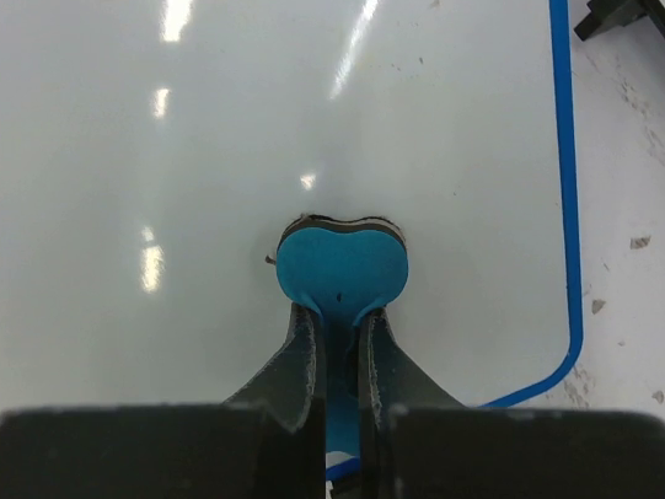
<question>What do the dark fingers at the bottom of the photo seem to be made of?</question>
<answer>Dark plastic or rubber</answer>
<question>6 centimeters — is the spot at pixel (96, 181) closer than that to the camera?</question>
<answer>nope</answer>
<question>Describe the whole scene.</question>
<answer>A dark gripper holds a blue object with a rounded, two-lobed end against a shiny white panel with a blue border. Bright light reflections show on the panel, and a scuffed, pale surface with dark specks lies beyond its right edge. Part of a dark object is visible in the top right corner.</answer>
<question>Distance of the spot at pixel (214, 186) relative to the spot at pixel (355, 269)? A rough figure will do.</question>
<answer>about 5 centimeters</answer>
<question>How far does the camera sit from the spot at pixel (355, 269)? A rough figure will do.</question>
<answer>about 13 centimeters</answer>
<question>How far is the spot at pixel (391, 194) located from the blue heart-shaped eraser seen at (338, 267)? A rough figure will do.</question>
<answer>about 3 centimeters</answer>
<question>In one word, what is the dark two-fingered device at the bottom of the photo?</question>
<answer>Gripper</answer>
